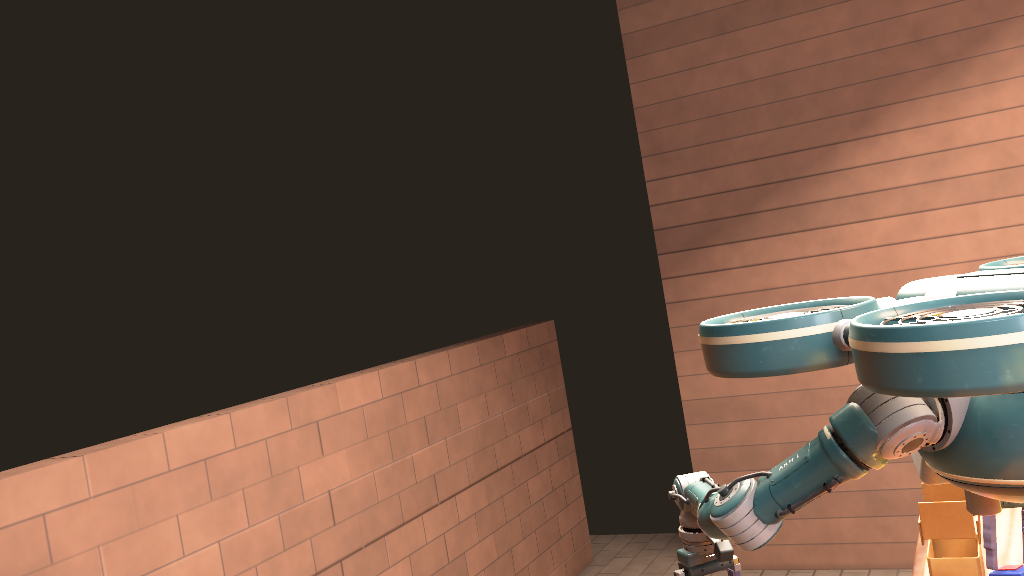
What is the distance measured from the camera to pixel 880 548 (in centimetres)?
387.4

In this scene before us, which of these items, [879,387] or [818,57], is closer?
[879,387]

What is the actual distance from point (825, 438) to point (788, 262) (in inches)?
112.28

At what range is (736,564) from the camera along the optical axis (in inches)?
60.28

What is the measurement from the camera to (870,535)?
12.753 feet

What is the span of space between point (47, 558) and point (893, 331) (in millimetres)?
1873

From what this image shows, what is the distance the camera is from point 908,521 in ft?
12.524

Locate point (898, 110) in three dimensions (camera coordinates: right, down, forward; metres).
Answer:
(1.523, -0.699, 3.703)

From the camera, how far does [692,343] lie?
4150mm

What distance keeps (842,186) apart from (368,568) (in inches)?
93.28

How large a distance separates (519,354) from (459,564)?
3.401 feet

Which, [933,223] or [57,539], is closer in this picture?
[57,539]

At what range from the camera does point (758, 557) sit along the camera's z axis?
4102mm

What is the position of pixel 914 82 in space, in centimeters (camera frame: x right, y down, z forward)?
(157.1, -80.2, 367.0)

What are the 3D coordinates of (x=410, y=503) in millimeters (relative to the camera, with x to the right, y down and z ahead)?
(-356, 757, 3301)

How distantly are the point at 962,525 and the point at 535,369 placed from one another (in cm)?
271.8

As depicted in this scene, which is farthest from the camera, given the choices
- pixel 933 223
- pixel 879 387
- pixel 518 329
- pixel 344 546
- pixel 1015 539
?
pixel 518 329

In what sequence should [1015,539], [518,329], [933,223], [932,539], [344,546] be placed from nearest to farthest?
[932,539] < [1015,539] < [344,546] < [933,223] < [518,329]

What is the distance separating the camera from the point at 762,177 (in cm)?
395.6

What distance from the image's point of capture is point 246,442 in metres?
2.636

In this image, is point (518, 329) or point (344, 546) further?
point (518, 329)

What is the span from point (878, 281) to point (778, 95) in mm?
864

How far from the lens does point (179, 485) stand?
240.4 cm
